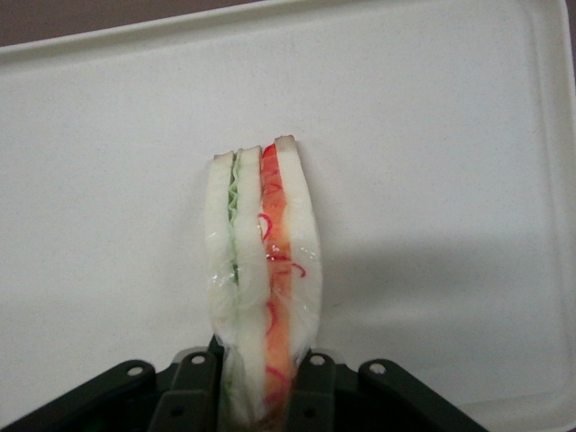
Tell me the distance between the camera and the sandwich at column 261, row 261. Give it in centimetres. 13.5 cm.
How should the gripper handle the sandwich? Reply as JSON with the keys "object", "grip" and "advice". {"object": "sandwich", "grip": "gentle", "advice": "Squeeze lightly so the soft bread isn't crushed, and move it slowly."}
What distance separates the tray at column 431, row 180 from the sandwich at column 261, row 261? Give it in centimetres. 12.1 cm.
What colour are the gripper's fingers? The gripper's fingers are black.
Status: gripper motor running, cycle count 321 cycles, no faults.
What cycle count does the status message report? 321 cycles
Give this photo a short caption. Gripper at a wrapped sandwich on a tray
